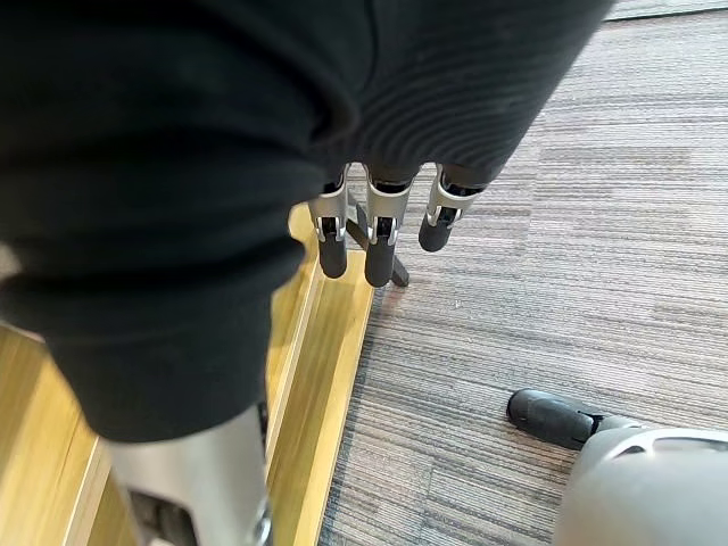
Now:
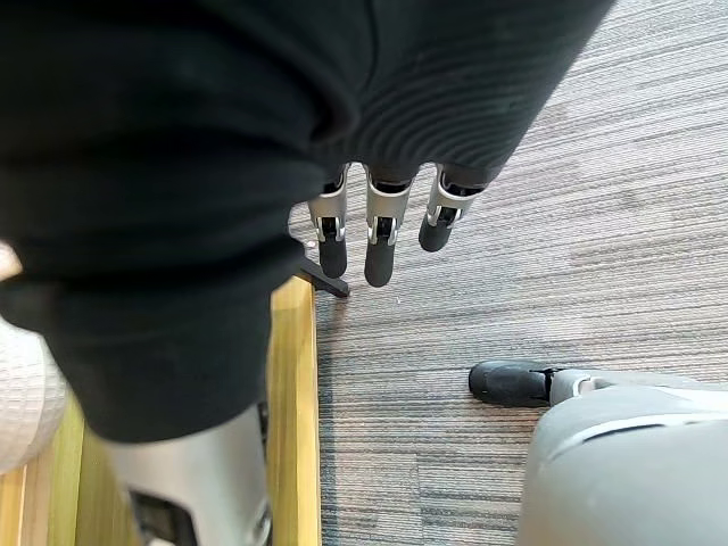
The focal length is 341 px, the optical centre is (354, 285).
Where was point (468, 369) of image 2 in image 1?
[510, 391]
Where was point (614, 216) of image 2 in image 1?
[713, 279]
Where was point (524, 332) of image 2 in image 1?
[581, 372]
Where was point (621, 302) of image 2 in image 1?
[694, 369]
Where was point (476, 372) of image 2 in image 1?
[518, 397]
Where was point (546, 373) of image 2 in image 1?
[595, 418]
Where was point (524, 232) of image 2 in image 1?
[610, 270]
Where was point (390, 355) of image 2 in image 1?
[433, 356]
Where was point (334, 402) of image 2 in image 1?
[366, 384]
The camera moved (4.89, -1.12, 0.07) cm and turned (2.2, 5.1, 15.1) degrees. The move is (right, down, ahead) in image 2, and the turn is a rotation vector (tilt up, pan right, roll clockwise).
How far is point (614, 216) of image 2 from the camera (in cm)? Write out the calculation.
Match in image 1: (713, 279)
Lens distortion: too large to triangulate
Depth by eye ≈ 49.5 cm
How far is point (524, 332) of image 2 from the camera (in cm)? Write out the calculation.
Match in image 1: (581, 372)
Lens distortion: small
Corrected for the turn = (581, 372) rotated by (-2.2, -5.1, -15.1) degrees = (557, 325)
Shift in x = 557 − 524 = 33 px
Pixels from centre = 557 − 354 = 203 px
Depth = (focal length × move right − pixels from centre × move ahead) / shift = (341 × 4.89 − 203 × 0.07) / 33 = (1667.49 − 14.21) / 33 = 1653.28 / 33 = 50.1 cm
